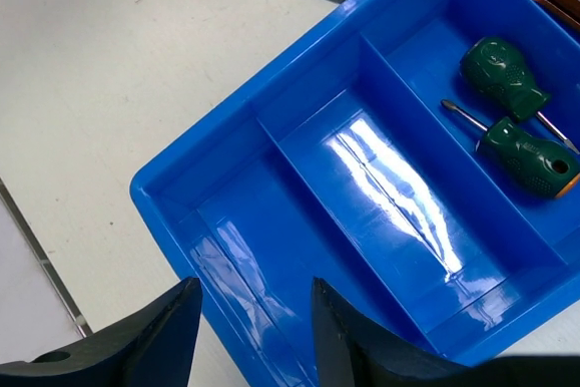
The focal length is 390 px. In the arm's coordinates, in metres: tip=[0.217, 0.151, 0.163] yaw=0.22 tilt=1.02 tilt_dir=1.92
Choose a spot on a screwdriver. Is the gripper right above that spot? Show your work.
Screwdriver: pixel (542, 164)
Going straight down, the gripper lands at: (302, 289)
Gap right in the picture ≈ 0.150 m
Gap up in the picture ≈ 0.075 m
Picture right, in the arm's axes = (cos(yaw), sin(yaw)) = (cos(0.22), sin(0.22)) = (0.976, 0.218)
Picture up, in the arm's axes = (-sin(yaw), cos(yaw)) = (-0.218, 0.976)
Move = gap right × picture right + gap up × picture up = 0.150 × (0.976, 0.218) + 0.075 × (-0.218, 0.976) = (0.130, 0.106) m
New position = tip + move = (0.217, 0.151) + (0.130, 0.106) = (0.347, 0.257) m
Length of the move = √(0.130² + 0.106²) = 0.168 m
Lined up (within 0.02 m)? 0.168 ≥ 0.02, so no
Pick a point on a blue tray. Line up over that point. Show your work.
Blue tray: pixel (333, 171)
Going straight down, the gripper lands at: (302, 289)
Gap right in the picture ≈ 0.024 m
Gap up in the picture ≈ 0.087 m
Picture right, in the arm's axes = (cos(yaw), sin(yaw)) = (cos(0.22), sin(0.22)) = (0.976, 0.218)
Picture up, in the arm's axes = (-sin(yaw), cos(yaw)) = (-0.218, 0.976)
Move = gap right × picture right + gap up × picture up = 0.024 × (0.976, 0.218) + 0.087 × (-0.218, 0.976) = (0.004, 0.090) m
New position = tip + move = (0.217, 0.151) + (0.004, 0.090) = (0.221, 0.241) m
Length of the move = √(0.004² + 0.090²) = 0.090 m
Lined up before the move (within 0.02 m)? 0.090 ≥ 0.02, so no
